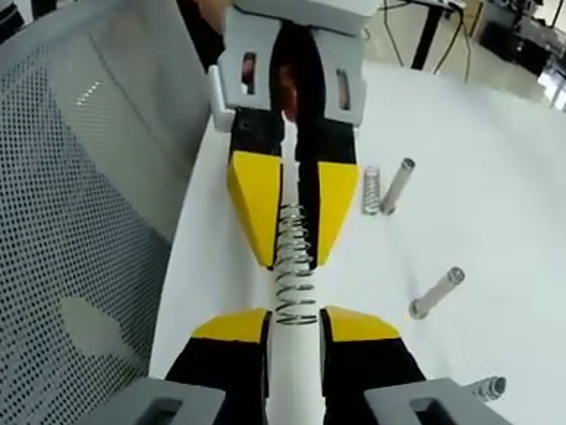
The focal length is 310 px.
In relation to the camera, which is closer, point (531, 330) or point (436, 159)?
point (531, 330)

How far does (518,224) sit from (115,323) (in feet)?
1.332

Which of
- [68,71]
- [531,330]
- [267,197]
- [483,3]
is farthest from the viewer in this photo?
[483,3]

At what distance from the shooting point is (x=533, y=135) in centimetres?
42.8

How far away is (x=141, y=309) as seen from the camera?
227mm

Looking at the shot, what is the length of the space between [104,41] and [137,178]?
5.00 inches

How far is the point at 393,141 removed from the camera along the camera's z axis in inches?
13.72

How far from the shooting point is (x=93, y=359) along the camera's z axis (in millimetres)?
174

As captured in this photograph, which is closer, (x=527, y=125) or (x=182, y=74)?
(x=182, y=74)

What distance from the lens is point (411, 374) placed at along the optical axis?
0.221 ft

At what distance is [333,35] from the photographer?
153mm

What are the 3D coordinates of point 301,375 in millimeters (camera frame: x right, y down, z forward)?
(11, 104, 178)

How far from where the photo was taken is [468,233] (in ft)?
0.874

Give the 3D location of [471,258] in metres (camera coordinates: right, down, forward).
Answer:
(0.173, 0.047, 0.248)

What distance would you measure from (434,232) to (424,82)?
1.141 ft

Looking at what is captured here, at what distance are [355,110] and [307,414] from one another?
0.178 meters

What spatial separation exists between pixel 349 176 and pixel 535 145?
501 mm

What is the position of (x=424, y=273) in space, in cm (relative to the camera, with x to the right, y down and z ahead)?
(11.6, 5.2, 23.5)

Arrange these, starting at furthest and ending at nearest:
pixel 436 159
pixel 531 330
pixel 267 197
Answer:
pixel 436 159 → pixel 531 330 → pixel 267 197

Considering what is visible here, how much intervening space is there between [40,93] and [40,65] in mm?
21

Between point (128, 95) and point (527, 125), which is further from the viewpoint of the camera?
point (527, 125)

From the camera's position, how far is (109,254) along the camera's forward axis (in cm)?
21.1

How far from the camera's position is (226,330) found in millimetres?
94
